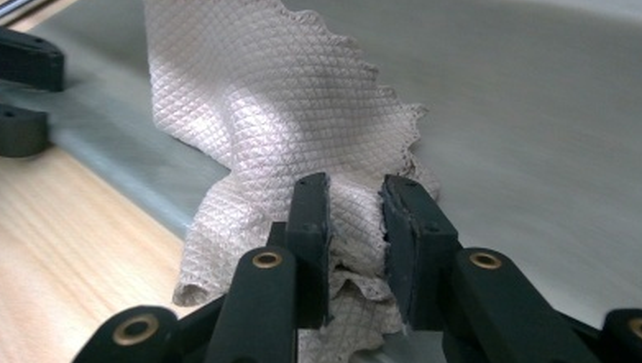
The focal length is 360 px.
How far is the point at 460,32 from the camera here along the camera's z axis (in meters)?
0.167

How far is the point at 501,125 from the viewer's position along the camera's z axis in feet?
0.433

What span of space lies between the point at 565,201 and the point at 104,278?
156 mm

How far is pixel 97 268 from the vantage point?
0.415 ft

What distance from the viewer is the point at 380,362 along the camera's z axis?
0.271ft

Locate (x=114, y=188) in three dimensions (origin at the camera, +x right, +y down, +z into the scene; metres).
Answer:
(-0.084, 0.003, 0.144)

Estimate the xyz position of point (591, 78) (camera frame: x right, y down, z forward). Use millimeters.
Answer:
(106, -41, 139)

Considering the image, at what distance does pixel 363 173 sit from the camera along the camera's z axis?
113mm

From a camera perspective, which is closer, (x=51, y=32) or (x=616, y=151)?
(x=616, y=151)

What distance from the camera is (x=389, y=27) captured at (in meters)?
0.177

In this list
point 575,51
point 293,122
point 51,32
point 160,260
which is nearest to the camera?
point 293,122

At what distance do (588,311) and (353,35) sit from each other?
0.147 m

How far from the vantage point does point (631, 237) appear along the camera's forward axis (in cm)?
10.2

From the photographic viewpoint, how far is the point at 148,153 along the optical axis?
14.8cm

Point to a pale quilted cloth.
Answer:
[255, 89]

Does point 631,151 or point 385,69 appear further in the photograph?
point 385,69

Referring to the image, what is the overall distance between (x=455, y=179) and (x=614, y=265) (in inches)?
1.93

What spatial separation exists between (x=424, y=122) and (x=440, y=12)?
0.258 ft
